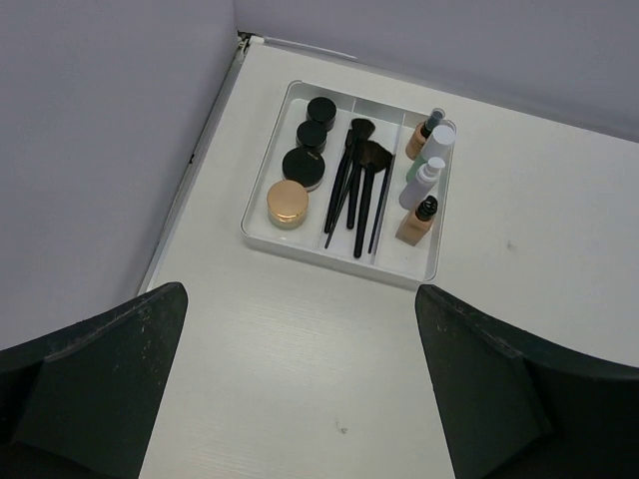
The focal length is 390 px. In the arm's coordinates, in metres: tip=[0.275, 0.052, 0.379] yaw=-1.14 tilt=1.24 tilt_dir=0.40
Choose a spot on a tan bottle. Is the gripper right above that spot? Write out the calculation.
Tan bottle: pixel (415, 225)
Where the gripper would land: (284, 360)
Gap right in the picture ≈ 0.161 m
Gap up in the picture ≈ 0.165 m
Picture right, in the arm's axes = (cos(yaw), sin(yaw)) = (cos(-1.14), sin(-1.14)) = (0.418, -0.909)
Picture up, in the arm's axes = (-sin(yaw), cos(yaw)) = (0.909, 0.418)
Move = gap right × picture right + gap up × picture up = 0.161 × (0.418, -0.909) + 0.165 × (0.909, 0.418) = (0.217, -0.077) m
Goal = tip + move = (0.275, 0.052) + (0.217, -0.077) = (0.492, -0.025) m
Distance to move = √(0.217² + (-0.077)²) = 0.230 m
Lined up (within 0.02 m)? 0.230 ≥ 0.02, so no
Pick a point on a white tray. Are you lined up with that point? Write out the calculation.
White tray: pixel (402, 264)
Where the gripper would land: (284, 360)
Gap right in the picture ≈ 0.160 m
Gap up in the picture ≈ 0.130 m
Picture right, in the arm's axes = (cos(yaw), sin(yaw)) = (cos(-1.14), sin(-1.14)) = (0.418, -0.909)
Picture up, in the arm's axes = (-sin(yaw), cos(yaw)) = (0.909, 0.418)
Move = gap right × picture right + gap up × picture up = 0.160 × (0.418, -0.909) + 0.130 × (0.909, 0.418) = (0.185, -0.091) m
Goal = tip + move = (0.275, 0.052) + (0.185, -0.091) = (0.460, -0.039) m
Distance to move = √(0.185² + (-0.091)²) = 0.206 m
Lined up (within 0.02 m)? 0.206 ≥ 0.02, so no
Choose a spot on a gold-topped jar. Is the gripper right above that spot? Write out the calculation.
Gold-topped jar: pixel (287, 199)
Where the gripper would land: (284, 360)
Gap right in the picture ≈ -0.005 m
Gap up in the picture ≈ 0.206 m
Picture right, in the arm's axes = (cos(yaw), sin(yaw)) = (cos(-1.14), sin(-1.14)) = (0.418, -0.909)
Picture up, in the arm's axes = (-sin(yaw), cos(yaw)) = (0.909, 0.418)
Move = gap right × picture right + gap up × picture up = -0.005 × (0.418, -0.909) + 0.206 × (0.909, 0.418) = (0.185, 0.091) m
Goal = tip + move = (0.275, 0.052) + (0.185, 0.091) = (0.460, 0.143) m
Distance to move = √(0.185² + 0.091²) = 0.206 m
Lined up (within 0.02 m)? 0.206 ≥ 0.02, so no
